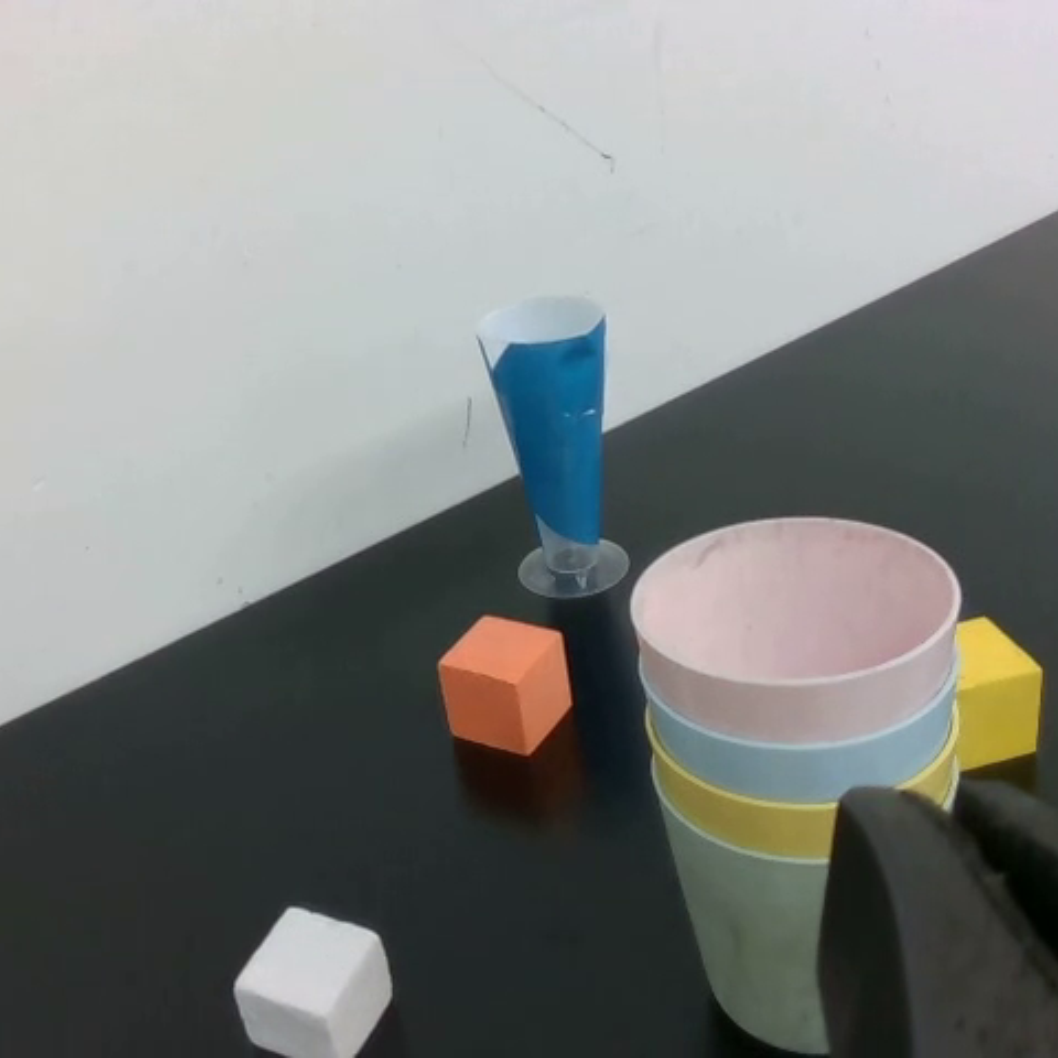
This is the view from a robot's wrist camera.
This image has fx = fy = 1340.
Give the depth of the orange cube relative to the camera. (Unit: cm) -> About 49.4cm
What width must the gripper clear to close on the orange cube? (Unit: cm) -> About 5.4cm
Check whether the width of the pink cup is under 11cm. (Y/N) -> Y
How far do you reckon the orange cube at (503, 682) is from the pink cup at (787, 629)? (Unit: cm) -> About 15.2cm
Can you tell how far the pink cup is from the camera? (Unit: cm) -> About 36.1cm
